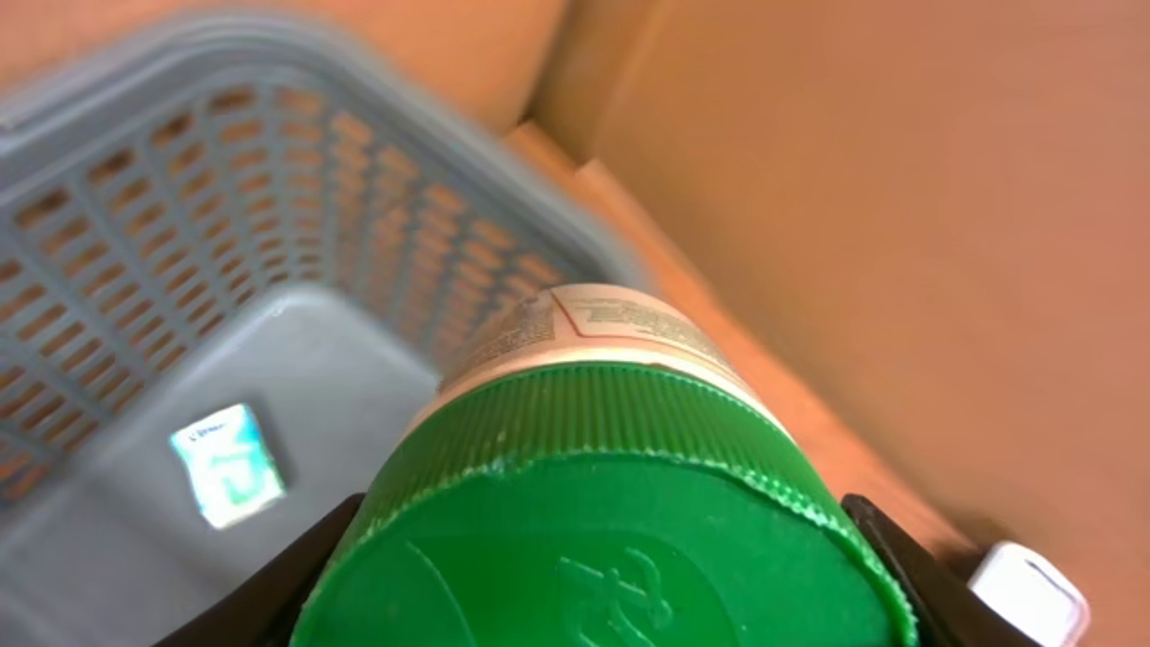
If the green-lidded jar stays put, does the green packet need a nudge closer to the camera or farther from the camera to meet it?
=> closer
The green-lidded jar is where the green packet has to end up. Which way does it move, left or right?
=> right
